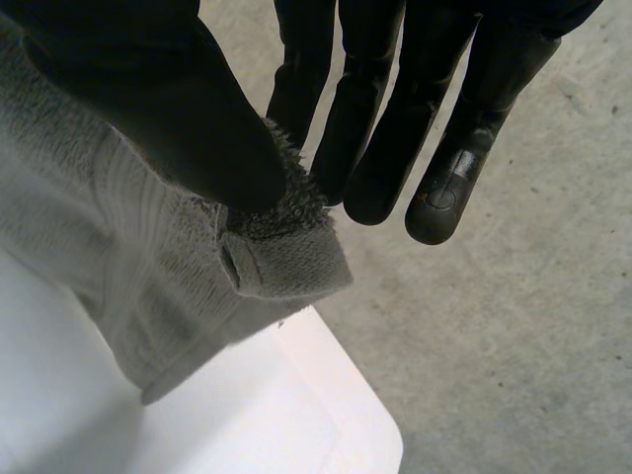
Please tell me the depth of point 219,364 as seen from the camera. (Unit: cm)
50.5 cm

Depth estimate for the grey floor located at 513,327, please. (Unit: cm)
65.5 cm

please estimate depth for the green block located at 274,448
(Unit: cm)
I'd need a view that shows the green block, and this one doesn't.

